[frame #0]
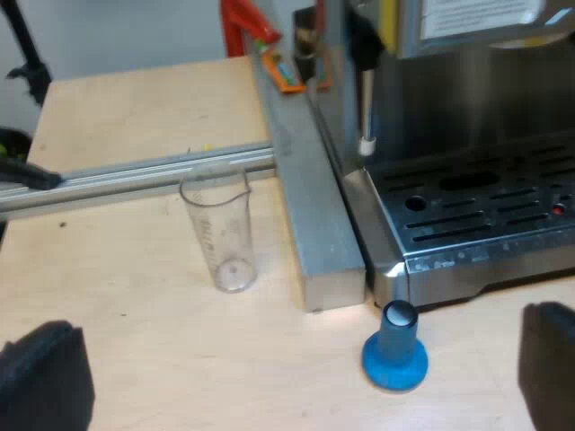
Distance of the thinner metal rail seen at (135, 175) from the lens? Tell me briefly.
That's 56.7 cm.
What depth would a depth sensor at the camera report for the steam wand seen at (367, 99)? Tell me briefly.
Maybe 44.9 cm.
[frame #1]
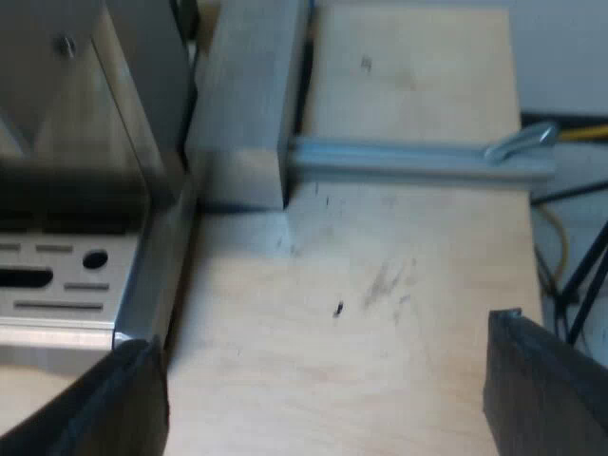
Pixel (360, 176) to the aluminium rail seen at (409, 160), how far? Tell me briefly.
That's roughly 4.7 cm.
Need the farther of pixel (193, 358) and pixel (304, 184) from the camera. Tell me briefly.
The more distant is pixel (304, 184).
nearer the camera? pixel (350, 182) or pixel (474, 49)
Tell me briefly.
It looks like pixel (350, 182) is nearer.
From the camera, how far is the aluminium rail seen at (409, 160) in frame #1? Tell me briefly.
The depth is 52.1 cm.
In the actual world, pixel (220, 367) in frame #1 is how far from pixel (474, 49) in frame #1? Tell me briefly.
Around 42.7 cm, point to point.
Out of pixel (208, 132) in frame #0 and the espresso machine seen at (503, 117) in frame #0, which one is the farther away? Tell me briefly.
Probably pixel (208, 132) in frame #0.
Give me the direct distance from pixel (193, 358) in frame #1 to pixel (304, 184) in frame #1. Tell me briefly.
Straight line: 18.9 cm.
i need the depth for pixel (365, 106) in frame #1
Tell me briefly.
The depth is 59.0 cm.
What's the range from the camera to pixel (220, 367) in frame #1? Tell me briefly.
About 44.9 cm.
